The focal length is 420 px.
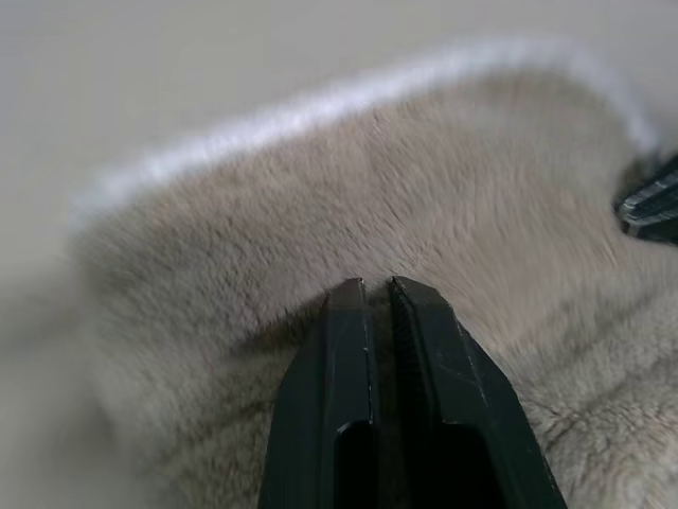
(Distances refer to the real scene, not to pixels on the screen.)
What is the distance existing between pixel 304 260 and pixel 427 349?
39mm

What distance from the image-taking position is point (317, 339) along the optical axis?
72mm

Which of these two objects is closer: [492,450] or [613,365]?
[492,450]

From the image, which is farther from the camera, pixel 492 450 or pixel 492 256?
pixel 492 256

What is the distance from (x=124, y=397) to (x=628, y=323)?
114mm

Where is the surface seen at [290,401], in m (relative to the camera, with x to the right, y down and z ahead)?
(-0.007, 0.022, 0.063)

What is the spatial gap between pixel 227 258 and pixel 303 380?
0.039 meters

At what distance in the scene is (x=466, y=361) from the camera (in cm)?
6.7

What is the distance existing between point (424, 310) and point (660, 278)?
74 millimetres

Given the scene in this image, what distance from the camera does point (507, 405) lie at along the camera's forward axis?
0.202ft

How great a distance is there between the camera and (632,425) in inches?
3.08

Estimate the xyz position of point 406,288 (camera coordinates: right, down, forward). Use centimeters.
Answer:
(1.4, 0.7, 8.5)

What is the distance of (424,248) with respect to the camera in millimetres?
102

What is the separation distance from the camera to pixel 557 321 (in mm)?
99

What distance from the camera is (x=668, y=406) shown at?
3.12 inches

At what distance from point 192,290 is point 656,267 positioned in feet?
0.385

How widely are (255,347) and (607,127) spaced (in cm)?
12.2

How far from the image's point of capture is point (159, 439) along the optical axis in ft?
0.260

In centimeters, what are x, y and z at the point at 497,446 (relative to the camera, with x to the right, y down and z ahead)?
(2.2, 2.6, 5.6)

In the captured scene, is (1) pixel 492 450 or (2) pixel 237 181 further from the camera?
(2) pixel 237 181

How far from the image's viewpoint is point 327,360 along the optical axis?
0.068 m
